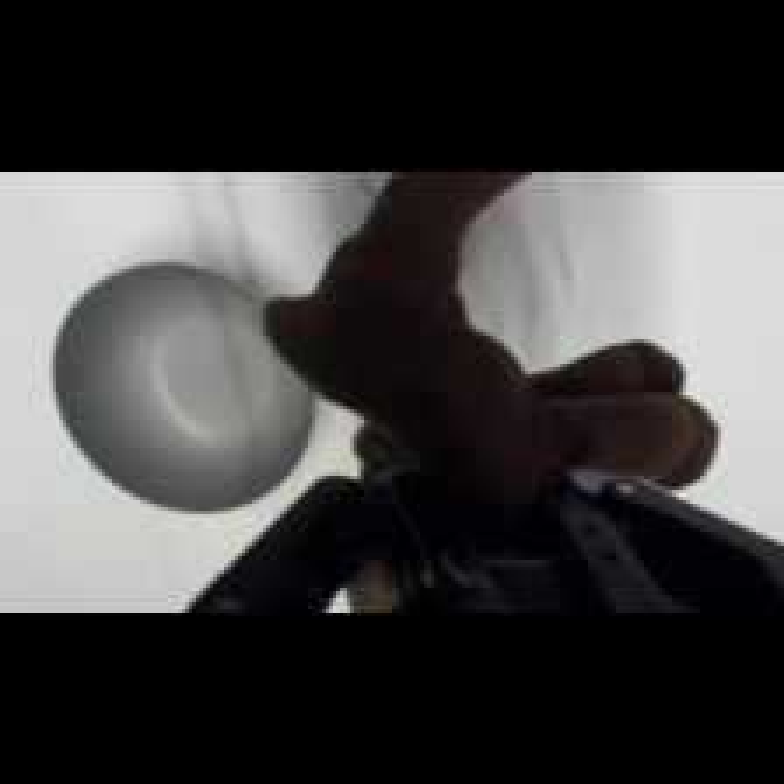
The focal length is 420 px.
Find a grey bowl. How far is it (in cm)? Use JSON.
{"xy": [176, 390], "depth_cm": 33.9}
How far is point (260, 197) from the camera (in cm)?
30.3
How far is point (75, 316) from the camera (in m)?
0.269
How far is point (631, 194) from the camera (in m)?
0.300
